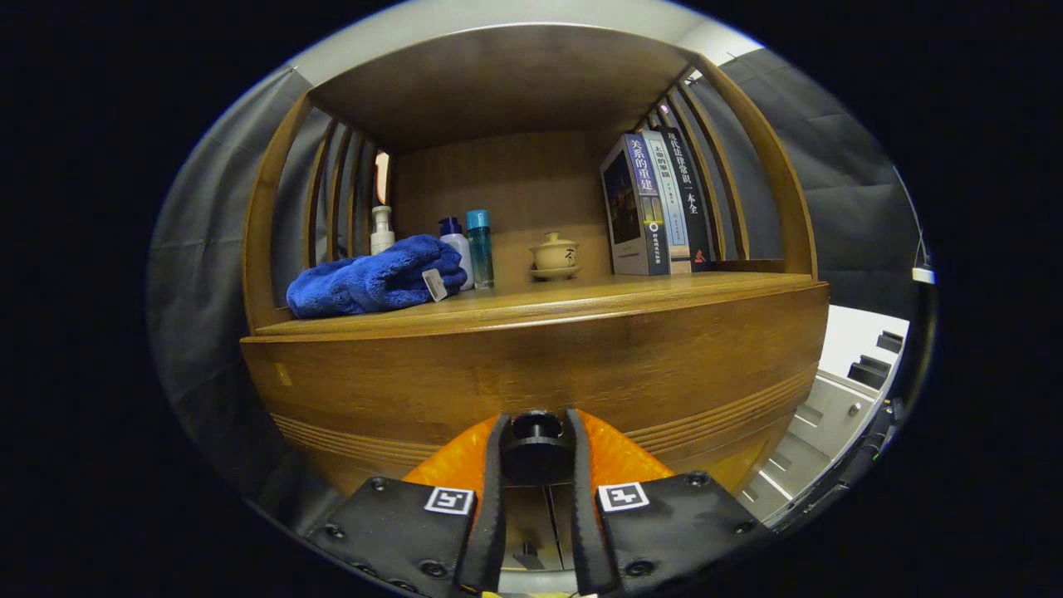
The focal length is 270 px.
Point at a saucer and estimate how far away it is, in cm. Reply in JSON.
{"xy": [555, 272], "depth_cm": 43.1}
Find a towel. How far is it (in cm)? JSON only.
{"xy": [370, 283], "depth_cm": 18.2}
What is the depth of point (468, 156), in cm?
47.2
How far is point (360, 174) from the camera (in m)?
0.344
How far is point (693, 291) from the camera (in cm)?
17.1
